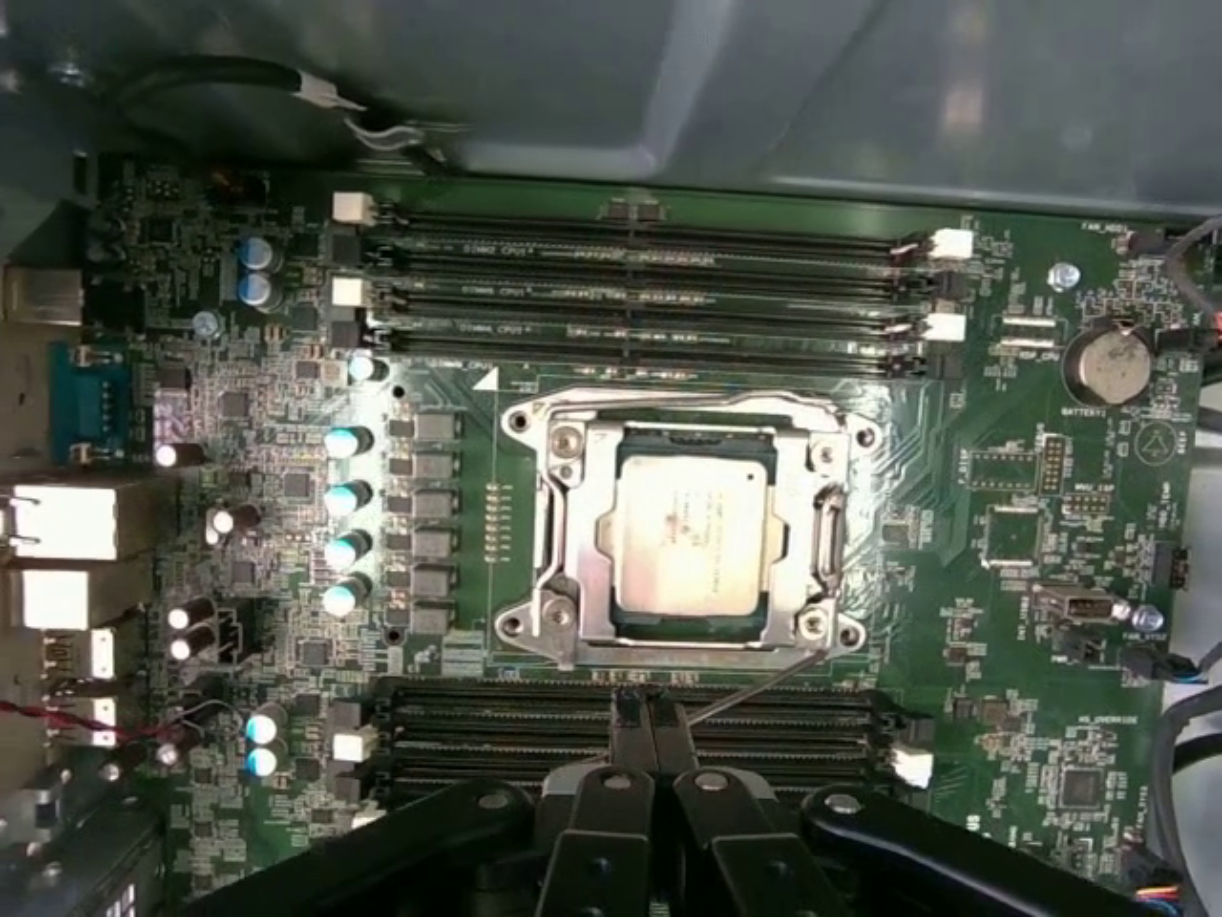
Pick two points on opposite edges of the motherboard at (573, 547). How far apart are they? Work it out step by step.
Physical span: about 28.4 cm
Edge pixels: (169, 529), (1185, 575)
Apparent span = sqrt((1185 - 169)^2 + (575 - 529)^2) = 1017 px
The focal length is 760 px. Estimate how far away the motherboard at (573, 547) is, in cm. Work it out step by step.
Distance from the camera = focal length * physical span / apparent span = 760 * 28.4 / 1017 = 21.2 cm
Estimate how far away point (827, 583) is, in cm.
20.7
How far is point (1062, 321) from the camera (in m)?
0.21
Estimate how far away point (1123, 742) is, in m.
0.22
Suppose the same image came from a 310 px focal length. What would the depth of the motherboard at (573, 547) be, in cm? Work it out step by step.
Distance from the camera = focal length * physical span / apparent span = 310 * 28.4 / 1017 = 8.7 cm
